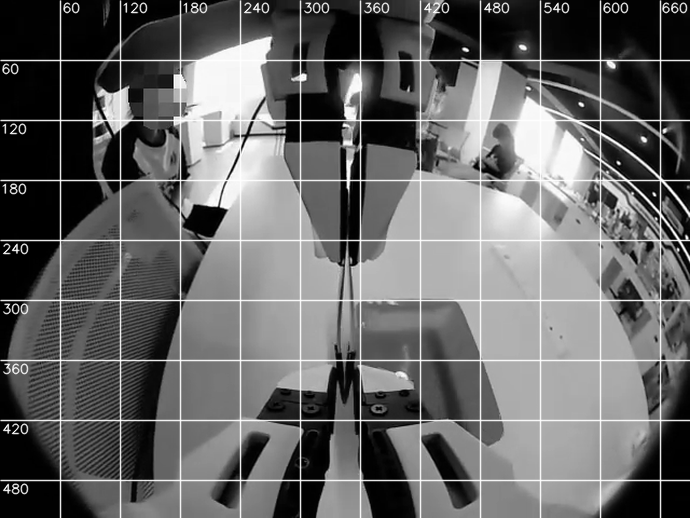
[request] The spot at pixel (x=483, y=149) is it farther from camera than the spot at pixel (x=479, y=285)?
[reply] yep
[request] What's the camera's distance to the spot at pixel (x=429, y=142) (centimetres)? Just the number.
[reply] 207
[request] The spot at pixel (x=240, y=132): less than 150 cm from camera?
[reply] nope
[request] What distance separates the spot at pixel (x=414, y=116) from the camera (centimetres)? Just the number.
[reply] 8
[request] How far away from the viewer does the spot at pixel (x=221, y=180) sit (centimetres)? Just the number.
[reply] 212
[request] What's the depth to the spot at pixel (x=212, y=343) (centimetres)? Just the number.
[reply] 21
